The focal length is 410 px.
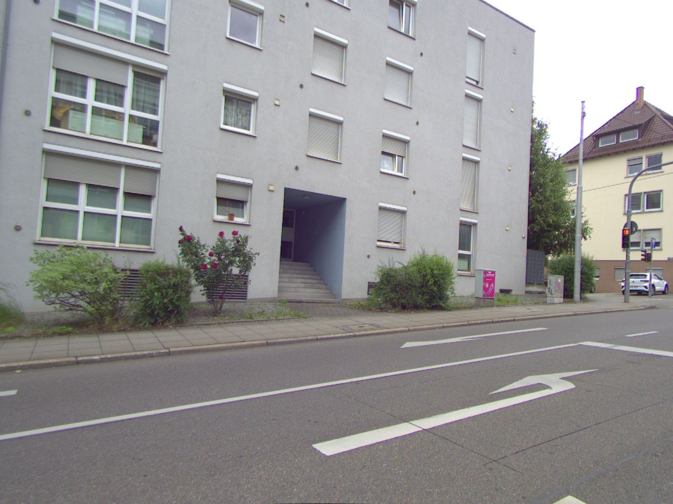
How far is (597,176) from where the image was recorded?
36.9 m

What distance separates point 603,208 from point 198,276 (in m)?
37.1

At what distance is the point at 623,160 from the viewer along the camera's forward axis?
35408 millimetres

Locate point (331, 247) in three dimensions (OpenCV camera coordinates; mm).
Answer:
(-189, -164, 15506)

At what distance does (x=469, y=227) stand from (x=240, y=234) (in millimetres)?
10900

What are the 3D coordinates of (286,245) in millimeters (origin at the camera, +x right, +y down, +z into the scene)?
(-2270, -274, 18632)

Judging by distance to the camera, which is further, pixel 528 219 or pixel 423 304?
pixel 528 219

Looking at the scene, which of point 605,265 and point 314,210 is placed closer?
point 314,210

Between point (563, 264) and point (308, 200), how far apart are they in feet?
38.5

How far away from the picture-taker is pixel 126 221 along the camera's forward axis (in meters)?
11.3

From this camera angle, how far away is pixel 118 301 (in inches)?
359

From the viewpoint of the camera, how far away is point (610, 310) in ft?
47.8

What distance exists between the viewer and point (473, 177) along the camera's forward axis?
1906 cm

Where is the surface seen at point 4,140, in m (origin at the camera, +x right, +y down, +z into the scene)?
(-7.97, -2.57, 9.67)

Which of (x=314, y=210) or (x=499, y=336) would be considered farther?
(x=314, y=210)

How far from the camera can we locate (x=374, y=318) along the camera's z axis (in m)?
10.9

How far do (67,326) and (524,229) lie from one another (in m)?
20.7

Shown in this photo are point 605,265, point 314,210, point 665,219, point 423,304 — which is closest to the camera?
point 423,304

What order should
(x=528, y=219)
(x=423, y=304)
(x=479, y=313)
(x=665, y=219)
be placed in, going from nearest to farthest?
(x=479, y=313) < (x=423, y=304) < (x=528, y=219) < (x=665, y=219)

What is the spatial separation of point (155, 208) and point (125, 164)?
4.58 feet

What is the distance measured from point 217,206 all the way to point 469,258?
1156 cm

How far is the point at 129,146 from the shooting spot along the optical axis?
439 inches

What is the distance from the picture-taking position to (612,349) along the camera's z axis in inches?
297
